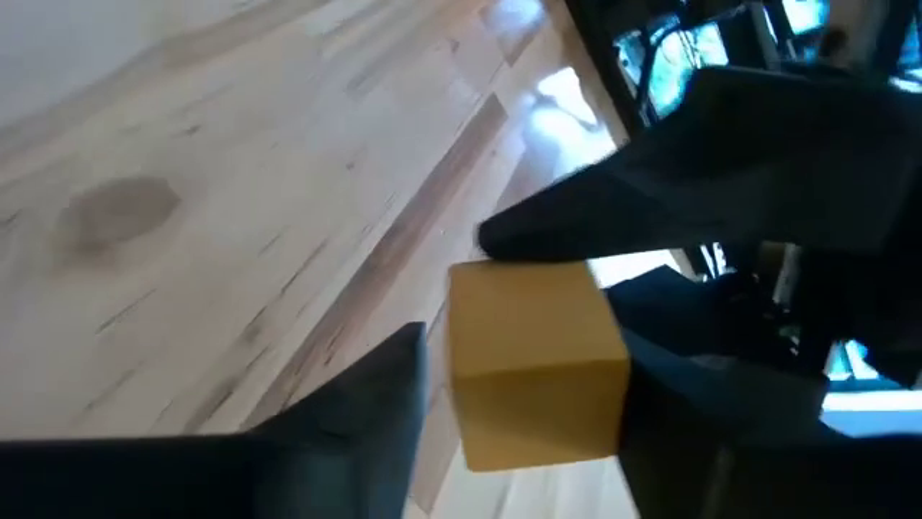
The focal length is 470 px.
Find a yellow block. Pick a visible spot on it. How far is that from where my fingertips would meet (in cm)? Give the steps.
Where the fingertips would meet: at (515, 340), depth ≈ 10.9 cm
Yellow block: at (539, 362), depth ≈ 8.0 cm
Forward = object depth - fingertip depth = 8.0 - 10.9 = -2.9 cm
Right of the fingertips ≈ 0.1 cm
Down from the fingertips ≈ -0.1 cm
Total distance = √(forward² + right² + down²) = √((-2.9)² + 0.1² + (-0.1)²) = 2.9 cm
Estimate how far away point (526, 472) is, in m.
0.242
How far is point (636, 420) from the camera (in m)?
0.083
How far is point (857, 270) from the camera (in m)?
0.117
